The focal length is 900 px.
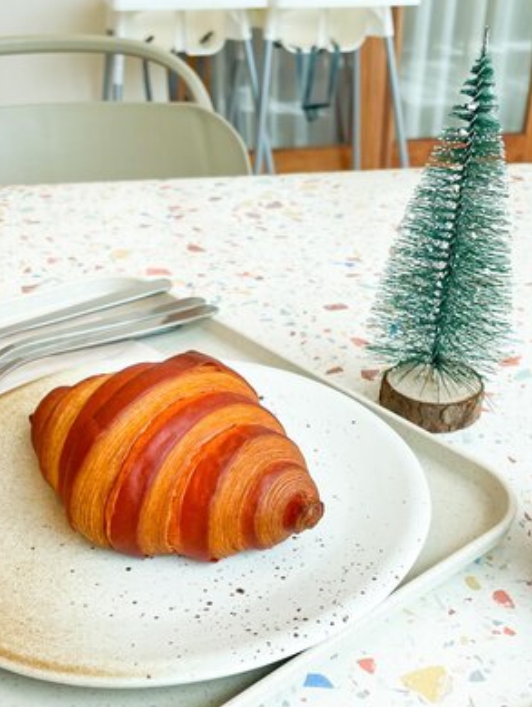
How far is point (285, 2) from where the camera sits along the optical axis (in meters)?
2.37

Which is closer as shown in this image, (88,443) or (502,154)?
(88,443)

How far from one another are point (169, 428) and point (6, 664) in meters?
0.11

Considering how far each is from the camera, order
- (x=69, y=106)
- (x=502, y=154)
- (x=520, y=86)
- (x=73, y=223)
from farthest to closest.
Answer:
(x=520, y=86)
(x=69, y=106)
(x=73, y=223)
(x=502, y=154)

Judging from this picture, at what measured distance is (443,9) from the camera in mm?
3038

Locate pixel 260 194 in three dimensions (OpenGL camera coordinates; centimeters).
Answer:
(-1, 17, -97)

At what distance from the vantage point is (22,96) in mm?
2765

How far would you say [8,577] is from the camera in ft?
1.24

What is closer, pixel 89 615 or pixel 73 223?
pixel 89 615

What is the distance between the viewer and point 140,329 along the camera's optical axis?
2.05 feet

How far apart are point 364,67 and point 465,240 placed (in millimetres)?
2570

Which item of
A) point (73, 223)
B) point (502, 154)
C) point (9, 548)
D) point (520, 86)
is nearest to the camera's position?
point (9, 548)

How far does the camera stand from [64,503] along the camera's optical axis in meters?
0.39

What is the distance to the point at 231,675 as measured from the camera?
337 mm

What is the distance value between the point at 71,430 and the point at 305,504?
0.36 feet

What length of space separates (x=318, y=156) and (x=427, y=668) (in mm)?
2826

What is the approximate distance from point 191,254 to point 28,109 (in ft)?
1.60

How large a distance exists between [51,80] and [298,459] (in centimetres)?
259

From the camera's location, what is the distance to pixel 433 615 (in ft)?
1.30

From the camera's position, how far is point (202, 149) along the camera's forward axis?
1.19 metres

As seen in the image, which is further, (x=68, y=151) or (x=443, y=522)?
(x=68, y=151)

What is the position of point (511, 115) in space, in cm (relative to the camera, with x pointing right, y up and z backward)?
(87, 85, -326)

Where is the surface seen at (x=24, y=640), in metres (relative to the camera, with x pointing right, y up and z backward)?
(-0.09, -0.11, -0.34)
